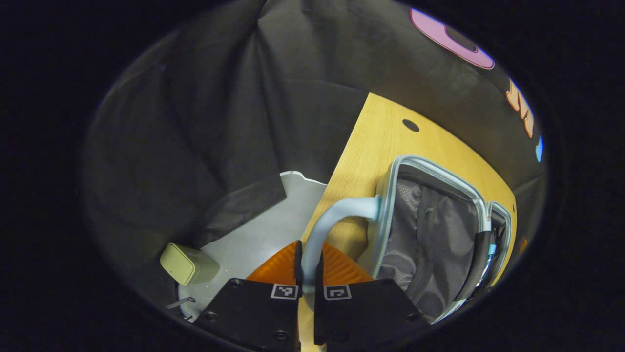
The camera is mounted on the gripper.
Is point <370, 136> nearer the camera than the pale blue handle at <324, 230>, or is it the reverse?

pale blue handle at <324, 230>

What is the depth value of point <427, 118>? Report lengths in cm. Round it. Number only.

40

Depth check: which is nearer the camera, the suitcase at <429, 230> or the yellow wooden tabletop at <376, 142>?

suitcase

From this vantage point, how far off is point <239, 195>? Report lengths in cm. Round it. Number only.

63

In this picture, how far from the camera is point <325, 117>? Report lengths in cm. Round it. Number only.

56

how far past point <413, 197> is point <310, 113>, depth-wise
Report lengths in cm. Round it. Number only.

37

